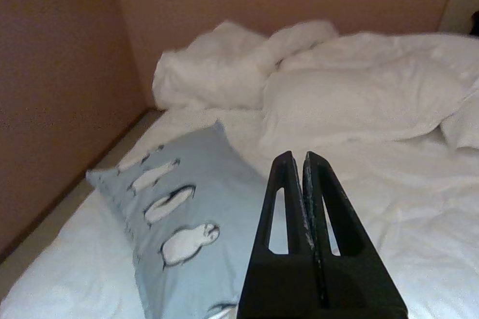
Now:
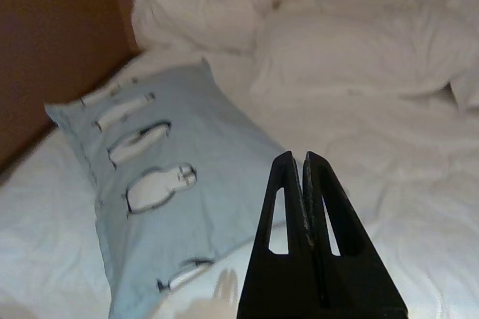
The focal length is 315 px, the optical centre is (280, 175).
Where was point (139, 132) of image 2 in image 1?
[169, 195]
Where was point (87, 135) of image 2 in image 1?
[123, 197]
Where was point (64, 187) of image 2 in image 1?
[104, 243]
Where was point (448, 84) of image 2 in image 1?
[438, 126]
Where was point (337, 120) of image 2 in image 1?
[339, 167]
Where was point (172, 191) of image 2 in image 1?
[200, 246]
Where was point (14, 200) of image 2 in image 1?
[63, 257]
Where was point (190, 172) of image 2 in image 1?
[213, 228]
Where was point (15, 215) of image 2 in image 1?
[65, 270]
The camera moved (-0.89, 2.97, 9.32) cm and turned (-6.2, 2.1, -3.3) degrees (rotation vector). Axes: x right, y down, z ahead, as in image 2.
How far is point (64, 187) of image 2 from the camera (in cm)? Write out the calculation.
Same point in image 1: (104, 243)
Lens distortion: small
With the camera's turn undone = (104, 243) rotated by (6.2, -2.1, 3.3) degrees = (89, 199)
Shift in x = 89 - 64 = 25 px
Pixels from centre = 89 - 280 = -191 px
Depth = (focal length * move right - pixels from centre * move ahead) / shift = (315 * (-0.89) - (-191) * 9.32) / 25 = (-280.35 - (-1780.12)) / 25 = 1499.77 / 25 = 60.0 cm
